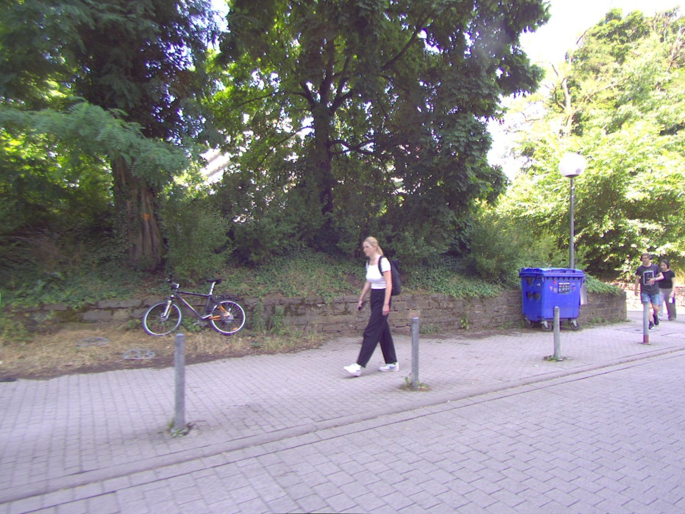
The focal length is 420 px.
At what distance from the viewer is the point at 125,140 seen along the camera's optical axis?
19.9 feet

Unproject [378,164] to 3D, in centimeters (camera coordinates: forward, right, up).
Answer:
(1296, 109, 272)

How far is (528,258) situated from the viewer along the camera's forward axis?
38.3ft

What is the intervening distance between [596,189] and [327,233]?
13174 millimetres

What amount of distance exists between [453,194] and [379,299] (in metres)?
5.03

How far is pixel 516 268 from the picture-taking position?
32.9 feet

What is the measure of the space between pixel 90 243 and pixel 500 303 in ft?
29.0

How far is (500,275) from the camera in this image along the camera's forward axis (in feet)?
34.3

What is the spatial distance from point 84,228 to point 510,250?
9321 millimetres

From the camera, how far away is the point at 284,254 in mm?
9119

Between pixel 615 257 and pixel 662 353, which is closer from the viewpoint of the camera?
pixel 662 353

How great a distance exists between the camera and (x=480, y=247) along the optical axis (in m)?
10.0

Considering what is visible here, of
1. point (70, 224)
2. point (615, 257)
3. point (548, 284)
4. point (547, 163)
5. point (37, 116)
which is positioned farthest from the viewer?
point (547, 163)

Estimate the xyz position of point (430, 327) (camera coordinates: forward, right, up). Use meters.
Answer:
(8.85, 1.81, -1.41)

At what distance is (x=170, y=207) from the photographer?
23.4 feet

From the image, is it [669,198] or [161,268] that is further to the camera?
[669,198]

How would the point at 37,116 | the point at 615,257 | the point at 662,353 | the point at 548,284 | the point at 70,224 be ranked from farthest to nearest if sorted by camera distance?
the point at 615,257, the point at 548,284, the point at 70,224, the point at 662,353, the point at 37,116

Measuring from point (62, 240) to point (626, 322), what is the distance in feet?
41.2

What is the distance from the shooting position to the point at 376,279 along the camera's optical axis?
563 cm

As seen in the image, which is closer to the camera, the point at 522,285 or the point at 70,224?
the point at 70,224

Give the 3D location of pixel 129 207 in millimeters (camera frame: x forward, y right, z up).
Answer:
(7790, -4039, 892)

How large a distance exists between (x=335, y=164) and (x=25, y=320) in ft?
34.0

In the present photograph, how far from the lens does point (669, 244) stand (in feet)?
50.2
